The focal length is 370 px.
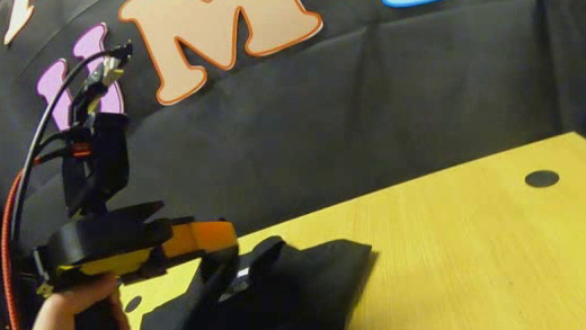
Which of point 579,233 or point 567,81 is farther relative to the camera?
point 567,81

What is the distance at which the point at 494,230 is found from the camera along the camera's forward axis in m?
0.390

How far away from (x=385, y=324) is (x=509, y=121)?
531 mm

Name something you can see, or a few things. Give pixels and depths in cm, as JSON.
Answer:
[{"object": "bare wooden table", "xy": [578, 291], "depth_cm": 24.1}]

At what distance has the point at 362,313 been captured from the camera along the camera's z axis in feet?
1.193

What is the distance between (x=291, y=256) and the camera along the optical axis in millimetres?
540

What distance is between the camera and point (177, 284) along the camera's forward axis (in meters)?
0.671

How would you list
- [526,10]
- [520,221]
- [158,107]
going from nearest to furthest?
[520,221] < [526,10] < [158,107]

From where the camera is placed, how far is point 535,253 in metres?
0.316

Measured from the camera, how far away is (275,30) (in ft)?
2.198

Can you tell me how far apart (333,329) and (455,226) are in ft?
0.719

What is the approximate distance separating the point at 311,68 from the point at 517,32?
391 millimetres

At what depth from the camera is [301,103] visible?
706mm

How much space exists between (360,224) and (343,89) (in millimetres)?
290

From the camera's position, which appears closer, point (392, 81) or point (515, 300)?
point (515, 300)

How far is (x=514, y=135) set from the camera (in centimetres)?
63.9

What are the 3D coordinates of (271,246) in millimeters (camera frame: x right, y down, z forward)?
(-36, 137, 565)

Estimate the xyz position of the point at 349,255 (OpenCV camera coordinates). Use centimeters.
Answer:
(7.3, 13.1, 46.5)
